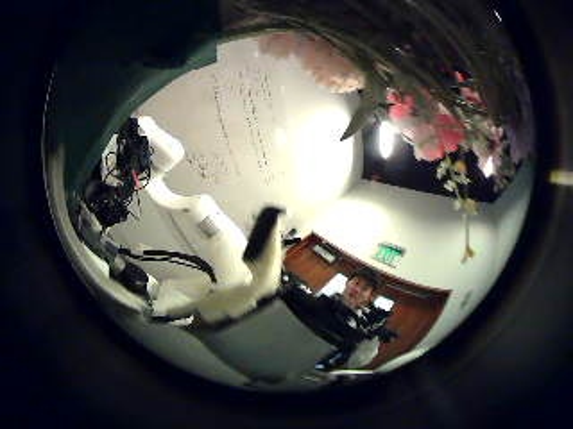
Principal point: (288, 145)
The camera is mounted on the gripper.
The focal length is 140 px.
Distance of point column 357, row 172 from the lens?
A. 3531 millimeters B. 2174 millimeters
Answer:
B. 2174 millimeters
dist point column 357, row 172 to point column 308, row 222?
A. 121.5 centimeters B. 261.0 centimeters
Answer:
A. 121.5 centimeters
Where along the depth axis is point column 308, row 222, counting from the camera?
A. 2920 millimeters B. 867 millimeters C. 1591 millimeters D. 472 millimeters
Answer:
C. 1591 millimeters
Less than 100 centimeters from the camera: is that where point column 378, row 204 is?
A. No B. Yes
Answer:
A. No
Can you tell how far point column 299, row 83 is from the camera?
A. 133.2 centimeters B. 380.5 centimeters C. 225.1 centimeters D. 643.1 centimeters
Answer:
A. 133.2 centimeters
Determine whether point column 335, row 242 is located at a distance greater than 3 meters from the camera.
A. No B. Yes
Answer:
A. No
